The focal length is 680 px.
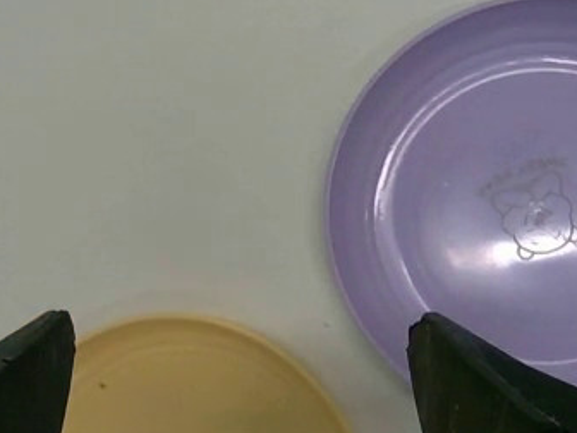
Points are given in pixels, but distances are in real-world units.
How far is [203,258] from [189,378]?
0.06 m

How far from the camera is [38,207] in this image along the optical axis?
1.250 feet

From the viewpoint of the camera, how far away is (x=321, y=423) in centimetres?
32.6

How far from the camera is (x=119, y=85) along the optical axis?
14.99 inches

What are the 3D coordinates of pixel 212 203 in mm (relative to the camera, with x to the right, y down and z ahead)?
(-41, -7, 361)

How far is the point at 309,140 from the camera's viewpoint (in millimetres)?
355

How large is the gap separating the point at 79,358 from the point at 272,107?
166 millimetres

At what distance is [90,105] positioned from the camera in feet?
1.26

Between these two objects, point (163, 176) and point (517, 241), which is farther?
point (163, 176)

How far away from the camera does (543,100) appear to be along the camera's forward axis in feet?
1.08

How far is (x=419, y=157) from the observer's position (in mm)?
336

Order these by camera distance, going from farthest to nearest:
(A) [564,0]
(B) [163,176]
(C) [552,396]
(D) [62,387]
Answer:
(B) [163,176]
(A) [564,0]
(D) [62,387]
(C) [552,396]

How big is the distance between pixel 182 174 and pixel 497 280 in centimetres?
17.0

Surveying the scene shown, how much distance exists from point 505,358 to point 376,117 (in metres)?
0.23

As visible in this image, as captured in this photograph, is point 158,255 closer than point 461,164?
No

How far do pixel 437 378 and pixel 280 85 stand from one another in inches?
10.06

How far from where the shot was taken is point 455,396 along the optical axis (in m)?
0.12

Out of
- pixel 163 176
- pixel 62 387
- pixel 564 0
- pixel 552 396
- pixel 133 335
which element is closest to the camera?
pixel 552 396

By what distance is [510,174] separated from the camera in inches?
12.94

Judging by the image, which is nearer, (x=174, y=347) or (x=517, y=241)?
(x=517, y=241)

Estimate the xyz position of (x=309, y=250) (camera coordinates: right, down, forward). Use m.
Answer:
(0.011, 0.017, 0.347)

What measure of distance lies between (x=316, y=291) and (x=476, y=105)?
4.72 inches

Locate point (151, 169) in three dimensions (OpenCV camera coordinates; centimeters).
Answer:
(-7.6, -2.6, 37.0)
